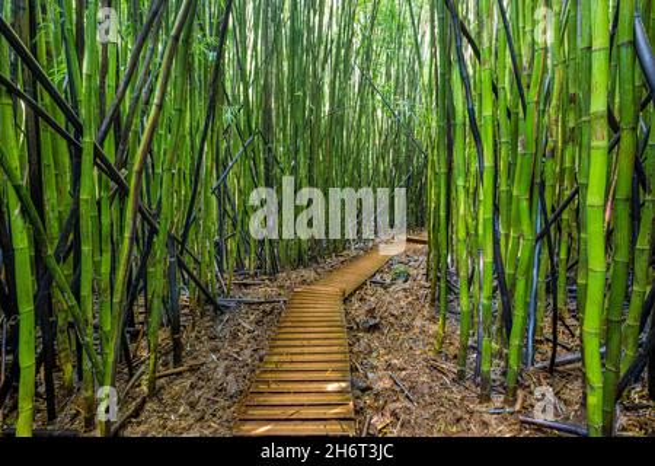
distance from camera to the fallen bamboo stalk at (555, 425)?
324 cm

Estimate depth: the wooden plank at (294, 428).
356 cm

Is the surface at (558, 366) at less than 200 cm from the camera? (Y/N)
N

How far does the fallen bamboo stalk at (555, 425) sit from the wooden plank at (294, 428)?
163 cm

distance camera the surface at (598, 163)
262 cm

